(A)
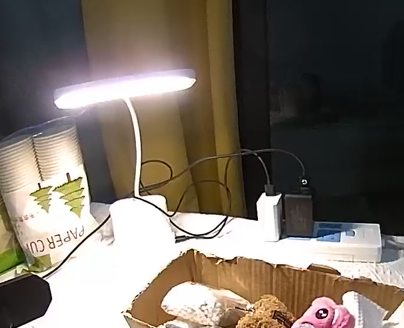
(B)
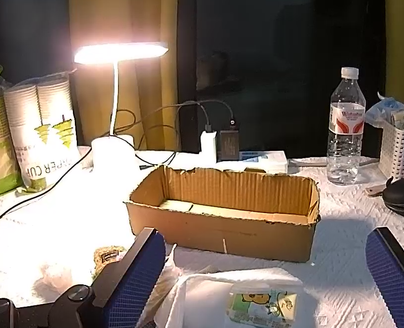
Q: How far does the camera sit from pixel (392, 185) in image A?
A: 84.5 cm.
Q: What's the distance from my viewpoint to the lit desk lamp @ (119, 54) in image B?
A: 46.1 cm.
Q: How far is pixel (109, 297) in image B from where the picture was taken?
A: 8.1 cm.
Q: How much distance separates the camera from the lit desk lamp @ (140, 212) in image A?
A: 54.7 cm.
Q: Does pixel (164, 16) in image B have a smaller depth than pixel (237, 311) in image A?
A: No.
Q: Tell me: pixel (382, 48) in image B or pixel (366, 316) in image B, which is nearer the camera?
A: Pixel (366, 316) in image B.
